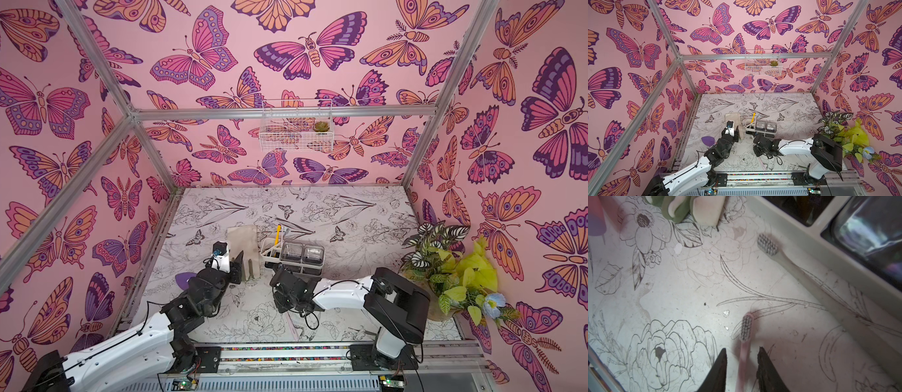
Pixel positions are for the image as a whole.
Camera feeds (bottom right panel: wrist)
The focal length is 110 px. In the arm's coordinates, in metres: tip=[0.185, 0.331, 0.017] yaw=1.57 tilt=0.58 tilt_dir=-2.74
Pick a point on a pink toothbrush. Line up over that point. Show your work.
Pink toothbrush: pixel (744, 352)
Where the gripper would land: (744, 352)
Error right in the image ≈ 0.000 m
Error up in the image ≈ 0.000 m
Image right, in the arm's axes = (cos(yaw), sin(yaw)) = (cos(1.57), sin(1.57)) = (0.001, 1.000)
Image up, in the arm's axes = (-sin(yaw), cos(yaw)) = (-1.000, 0.001)
Move = error right * image right + error up * image up = 0.000 * (0.001, 1.000) + 0.000 * (-1.000, 0.001) = (0.000, 0.000) m
Target = tip + move = (0.185, 0.331) + (0.000, 0.000) = (0.185, 0.331) m
Distance to move = sqrt(0.000^2 + 0.000^2) = 0.000 m
Lined up before moving (within 0.02 m)? 0.000 < 0.02, so yes
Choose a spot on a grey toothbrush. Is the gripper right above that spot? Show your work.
Grey toothbrush: pixel (804, 280)
Where the gripper would land: (744, 352)
Error right in the image ≈ 0.052 m
Error up in the image ≈ 0.059 m
Image right, in the arm's axes = (cos(yaw), sin(yaw)) = (cos(1.57), sin(1.57)) = (0.001, 1.000)
Image up, in the arm's axes = (-sin(yaw), cos(yaw)) = (-1.000, 0.001)
Move = error right * image right + error up * image up = 0.052 * (0.001, 1.000) + 0.059 * (-1.000, 0.001) = (-0.059, 0.052) m
Target = tip + move = (0.185, 0.331) + (-0.059, 0.052) = (0.126, 0.383) m
Distance to move = sqrt((-0.059)^2 + 0.052^2) = 0.079 m
Lined up (within 0.02 m)? 0.079 >= 0.02, so no
